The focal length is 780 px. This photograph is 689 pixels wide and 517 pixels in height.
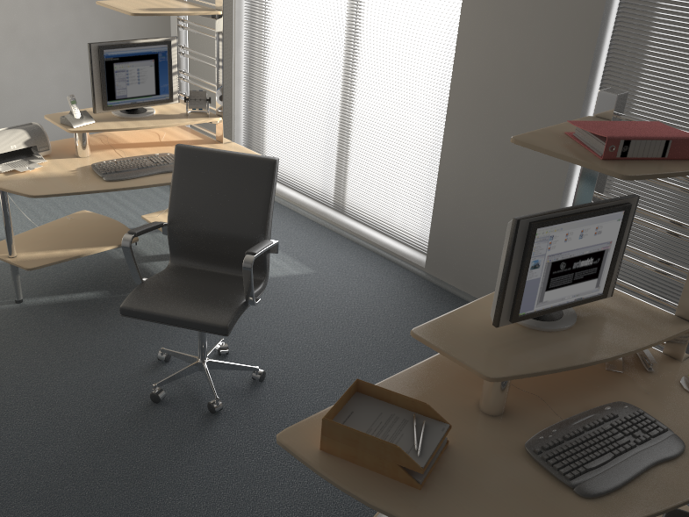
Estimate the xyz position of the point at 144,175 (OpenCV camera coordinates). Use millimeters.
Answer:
(-1036, -427, 3998)

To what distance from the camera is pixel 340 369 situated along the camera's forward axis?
12.7 feet

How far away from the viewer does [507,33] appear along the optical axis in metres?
3.97

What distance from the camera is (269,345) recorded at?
4.00m

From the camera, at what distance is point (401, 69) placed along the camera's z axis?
4629 mm

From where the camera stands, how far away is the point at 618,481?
85.5 inches

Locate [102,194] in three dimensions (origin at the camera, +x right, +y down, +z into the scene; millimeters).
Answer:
(-1769, -468, 5620)

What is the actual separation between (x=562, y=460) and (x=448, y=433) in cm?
33

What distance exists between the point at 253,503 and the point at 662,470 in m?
1.50

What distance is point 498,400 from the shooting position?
7.84 feet

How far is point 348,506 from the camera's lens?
3020 mm

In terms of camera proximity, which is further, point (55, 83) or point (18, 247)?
point (55, 83)

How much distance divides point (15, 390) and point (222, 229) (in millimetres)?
1213

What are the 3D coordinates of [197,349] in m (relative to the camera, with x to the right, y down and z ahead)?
(-0.75, 0.46, 3.91)

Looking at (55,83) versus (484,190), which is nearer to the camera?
(484,190)

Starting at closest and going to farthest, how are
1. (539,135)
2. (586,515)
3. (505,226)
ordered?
(586,515) < (539,135) < (505,226)

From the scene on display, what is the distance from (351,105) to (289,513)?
9.41ft

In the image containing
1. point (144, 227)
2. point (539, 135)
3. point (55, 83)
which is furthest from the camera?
point (55, 83)

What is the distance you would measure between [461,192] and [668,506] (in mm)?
2559

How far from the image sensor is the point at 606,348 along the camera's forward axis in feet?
8.29

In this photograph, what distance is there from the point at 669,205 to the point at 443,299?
54.2 inches

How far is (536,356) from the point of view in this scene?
2.45 m

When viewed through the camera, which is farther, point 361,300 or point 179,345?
point 361,300
